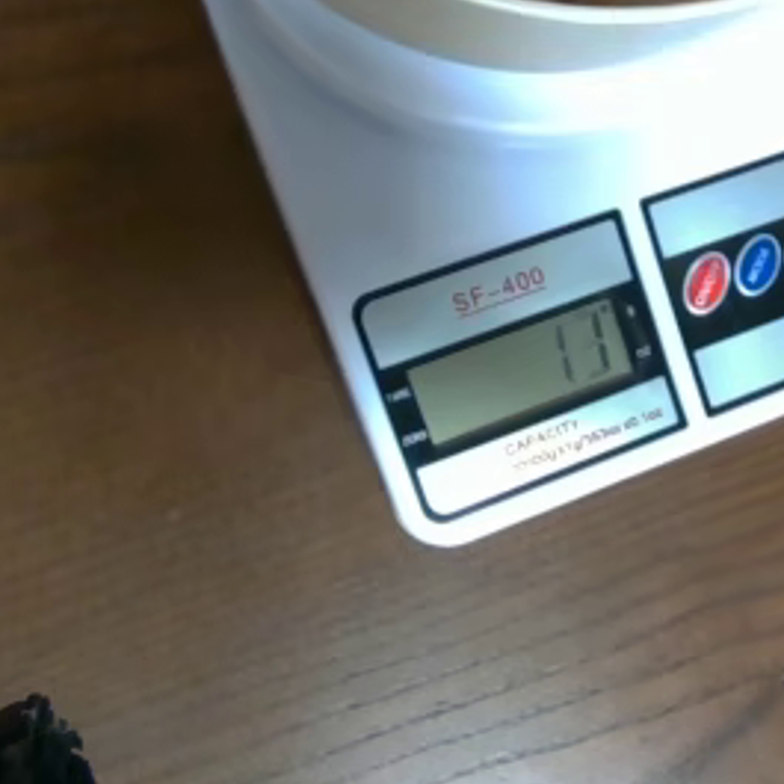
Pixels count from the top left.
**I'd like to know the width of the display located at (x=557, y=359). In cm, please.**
It measures about 1.9cm.

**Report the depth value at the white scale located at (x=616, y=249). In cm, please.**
Roughly 22.9cm from the viewpoint.

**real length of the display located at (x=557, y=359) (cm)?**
It comes to about 5.0cm.

